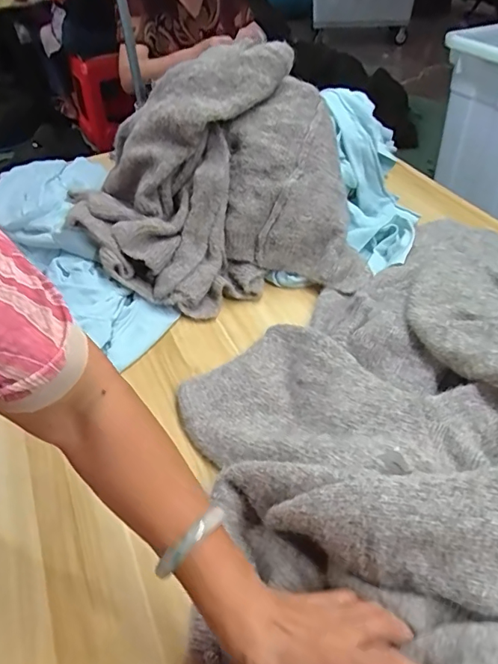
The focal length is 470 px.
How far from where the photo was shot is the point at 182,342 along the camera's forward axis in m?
0.72

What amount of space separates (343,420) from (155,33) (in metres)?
1.20

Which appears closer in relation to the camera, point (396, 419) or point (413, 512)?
point (413, 512)

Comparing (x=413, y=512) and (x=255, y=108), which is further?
(x=255, y=108)

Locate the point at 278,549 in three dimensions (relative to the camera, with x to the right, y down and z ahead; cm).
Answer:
(2.9, 21.7, 47.0)

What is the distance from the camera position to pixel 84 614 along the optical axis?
467 millimetres

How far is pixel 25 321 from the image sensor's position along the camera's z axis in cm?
29.1

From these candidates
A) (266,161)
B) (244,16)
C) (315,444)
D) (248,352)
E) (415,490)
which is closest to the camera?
(415,490)

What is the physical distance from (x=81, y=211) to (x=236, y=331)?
32.5 cm

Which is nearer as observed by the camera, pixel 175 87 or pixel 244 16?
pixel 175 87

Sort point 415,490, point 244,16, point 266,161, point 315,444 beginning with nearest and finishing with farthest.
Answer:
point 415,490, point 315,444, point 266,161, point 244,16

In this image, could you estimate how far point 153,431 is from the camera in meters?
0.38

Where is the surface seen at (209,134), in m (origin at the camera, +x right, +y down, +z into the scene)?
(-0.064, -0.321, 0.767)

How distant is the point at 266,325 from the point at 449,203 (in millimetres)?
521

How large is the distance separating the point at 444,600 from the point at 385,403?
215 millimetres

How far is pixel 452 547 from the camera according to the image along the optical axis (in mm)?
369

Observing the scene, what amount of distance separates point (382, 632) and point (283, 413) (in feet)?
0.92

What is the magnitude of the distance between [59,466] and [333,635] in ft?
1.25

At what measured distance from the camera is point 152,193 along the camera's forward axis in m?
0.79

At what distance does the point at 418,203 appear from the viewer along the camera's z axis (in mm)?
1034

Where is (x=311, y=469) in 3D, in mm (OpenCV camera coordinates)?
(60, 132, 452)

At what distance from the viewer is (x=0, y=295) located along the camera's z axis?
0.899 feet

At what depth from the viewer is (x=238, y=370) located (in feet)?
2.15
